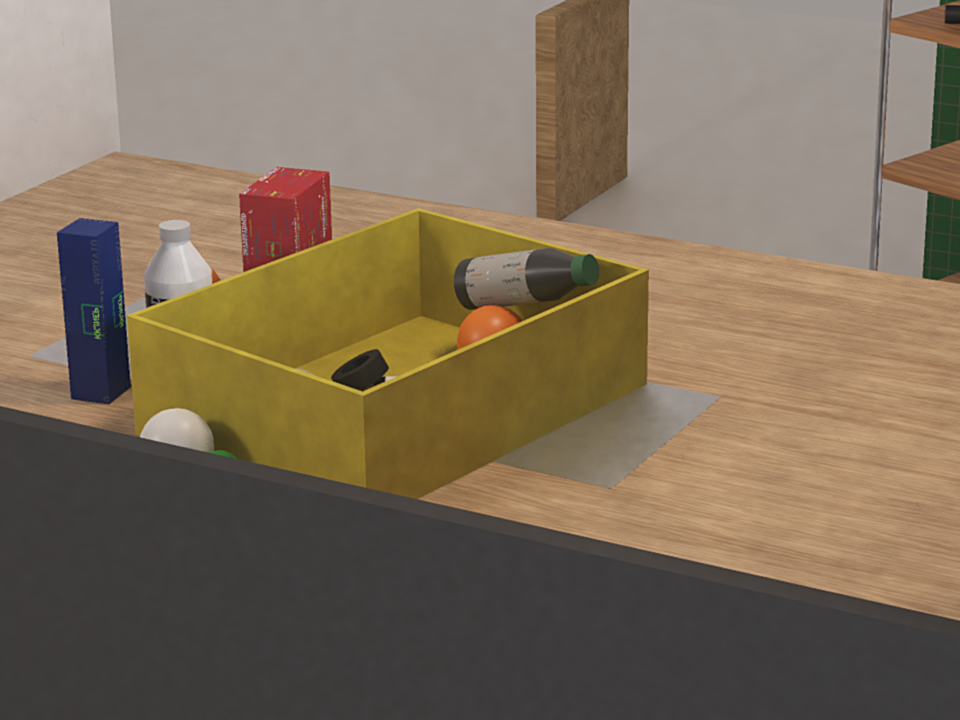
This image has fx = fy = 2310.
Question: I'd like the distance from the camera to the bottle seen at (522, 277). I need it in m.
Answer: Approximately 2.24 m.

Question: Does the spot at (468, 462) sit beyond the 1.2 m mark from the camera?
Answer: yes

Question: Is the spot at (574, 208) less than 2 m from the camera?
Answer: no

